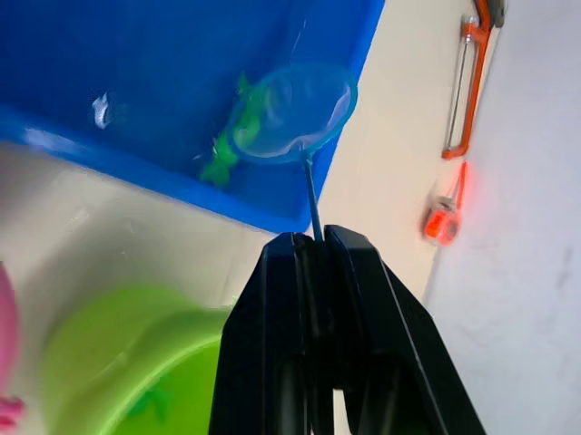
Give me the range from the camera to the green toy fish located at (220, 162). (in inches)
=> 8.6in
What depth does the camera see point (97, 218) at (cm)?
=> 18.7cm
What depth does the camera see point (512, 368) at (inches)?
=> 19.8in
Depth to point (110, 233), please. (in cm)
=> 19.3cm
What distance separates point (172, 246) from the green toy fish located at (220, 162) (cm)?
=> 6.0cm
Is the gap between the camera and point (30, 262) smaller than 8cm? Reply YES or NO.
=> NO
